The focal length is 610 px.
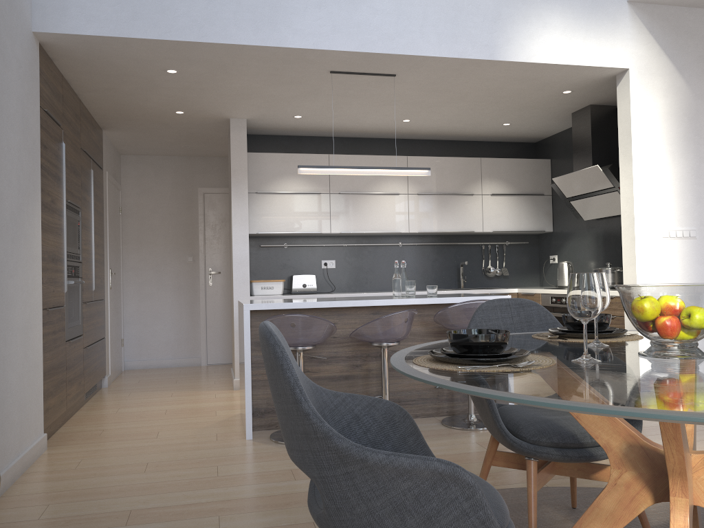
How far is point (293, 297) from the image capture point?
571 centimetres

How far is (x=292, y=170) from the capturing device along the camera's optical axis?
237 inches

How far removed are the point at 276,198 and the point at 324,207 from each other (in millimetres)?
493

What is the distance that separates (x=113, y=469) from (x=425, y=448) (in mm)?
2180

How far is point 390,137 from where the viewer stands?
657 cm

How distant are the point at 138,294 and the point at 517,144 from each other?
4699mm

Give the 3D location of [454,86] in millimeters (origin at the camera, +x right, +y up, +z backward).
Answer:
(816, 1410, -4838)

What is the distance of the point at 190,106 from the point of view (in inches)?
205

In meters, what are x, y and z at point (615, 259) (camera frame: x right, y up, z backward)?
(2.44, 0.04, -5.64)

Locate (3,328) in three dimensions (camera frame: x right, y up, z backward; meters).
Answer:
(-1.73, -0.32, -3.02)

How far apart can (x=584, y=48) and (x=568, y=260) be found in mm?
2537

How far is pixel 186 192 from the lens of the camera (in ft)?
23.8

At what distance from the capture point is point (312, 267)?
637 cm

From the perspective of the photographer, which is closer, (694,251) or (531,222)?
(694,251)

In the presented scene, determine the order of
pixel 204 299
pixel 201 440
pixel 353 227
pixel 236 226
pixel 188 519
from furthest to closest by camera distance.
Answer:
pixel 204 299
pixel 353 227
pixel 236 226
pixel 201 440
pixel 188 519

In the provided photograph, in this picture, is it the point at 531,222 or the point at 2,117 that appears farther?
the point at 531,222

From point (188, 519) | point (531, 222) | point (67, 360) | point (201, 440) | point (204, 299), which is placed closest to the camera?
point (188, 519)

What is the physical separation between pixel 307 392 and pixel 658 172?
12.7ft

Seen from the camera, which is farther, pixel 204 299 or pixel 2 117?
pixel 204 299

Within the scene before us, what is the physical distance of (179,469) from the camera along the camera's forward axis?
325 cm

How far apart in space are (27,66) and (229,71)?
133 cm

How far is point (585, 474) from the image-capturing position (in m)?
2.20

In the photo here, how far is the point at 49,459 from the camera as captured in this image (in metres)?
3.49
